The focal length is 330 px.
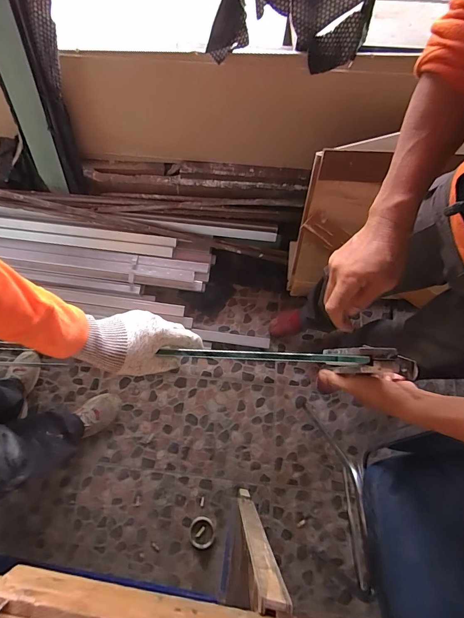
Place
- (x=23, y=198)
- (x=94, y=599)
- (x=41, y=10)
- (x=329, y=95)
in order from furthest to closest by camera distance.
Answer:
(x=23, y=198) → (x=329, y=95) → (x=41, y=10) → (x=94, y=599)

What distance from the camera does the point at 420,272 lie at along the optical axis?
2.339 ft

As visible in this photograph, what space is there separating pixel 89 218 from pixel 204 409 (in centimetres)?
86.3

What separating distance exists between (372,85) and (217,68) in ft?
1.585

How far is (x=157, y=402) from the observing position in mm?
1243

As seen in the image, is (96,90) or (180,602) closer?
(180,602)

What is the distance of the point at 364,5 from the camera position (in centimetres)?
87.7

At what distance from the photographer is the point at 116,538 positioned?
1120 millimetres

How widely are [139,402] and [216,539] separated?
0.516 meters

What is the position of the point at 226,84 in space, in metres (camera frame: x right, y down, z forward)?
(-0.025, -0.755, 1.056)

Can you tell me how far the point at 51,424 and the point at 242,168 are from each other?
1.131m

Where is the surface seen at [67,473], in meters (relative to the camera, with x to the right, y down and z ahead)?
(-0.588, 0.578, 1.153)

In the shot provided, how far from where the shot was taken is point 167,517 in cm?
115.0

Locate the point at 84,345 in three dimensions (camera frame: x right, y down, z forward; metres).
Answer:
(-0.184, 0.044, 0.392)

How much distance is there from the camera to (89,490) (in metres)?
1.141

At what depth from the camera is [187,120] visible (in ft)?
3.885

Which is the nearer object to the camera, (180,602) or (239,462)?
(180,602)

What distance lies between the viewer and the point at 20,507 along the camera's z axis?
1096 mm

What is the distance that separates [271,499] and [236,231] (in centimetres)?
97.5

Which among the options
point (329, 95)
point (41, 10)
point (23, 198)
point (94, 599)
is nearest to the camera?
point (94, 599)

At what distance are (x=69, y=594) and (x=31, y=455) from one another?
481mm

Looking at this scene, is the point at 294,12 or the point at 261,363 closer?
the point at 294,12

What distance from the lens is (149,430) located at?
1.218m
